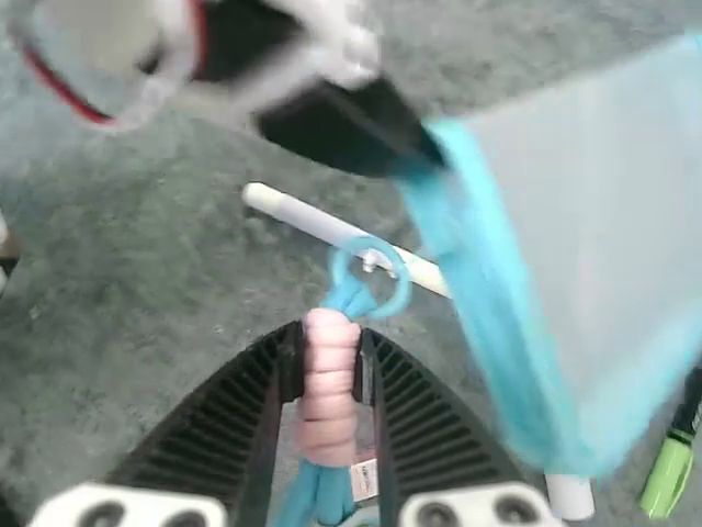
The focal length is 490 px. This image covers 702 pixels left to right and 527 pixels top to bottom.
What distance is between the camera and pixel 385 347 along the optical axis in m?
0.128

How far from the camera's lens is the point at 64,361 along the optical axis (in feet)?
0.700

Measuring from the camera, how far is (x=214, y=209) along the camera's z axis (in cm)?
22.8

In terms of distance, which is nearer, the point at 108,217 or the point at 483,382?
the point at 108,217

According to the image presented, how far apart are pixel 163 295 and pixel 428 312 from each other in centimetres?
12.4

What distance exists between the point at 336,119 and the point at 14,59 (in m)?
0.190

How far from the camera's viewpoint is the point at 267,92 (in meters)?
0.104

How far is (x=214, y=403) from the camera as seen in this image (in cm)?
10.0

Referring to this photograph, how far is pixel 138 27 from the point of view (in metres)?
0.080

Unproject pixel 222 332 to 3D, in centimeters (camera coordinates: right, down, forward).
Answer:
(-6.4, 3.1, 22.6)

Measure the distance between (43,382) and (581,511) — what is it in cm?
24.8

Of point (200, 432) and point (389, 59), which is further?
point (389, 59)

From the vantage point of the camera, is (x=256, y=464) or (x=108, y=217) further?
(x=108, y=217)

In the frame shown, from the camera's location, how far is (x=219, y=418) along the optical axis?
0.096m

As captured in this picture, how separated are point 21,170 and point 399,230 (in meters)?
0.171

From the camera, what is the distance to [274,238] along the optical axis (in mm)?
232

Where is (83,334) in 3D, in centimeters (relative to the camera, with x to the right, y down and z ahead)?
(-12.0, 3.0, 21.5)
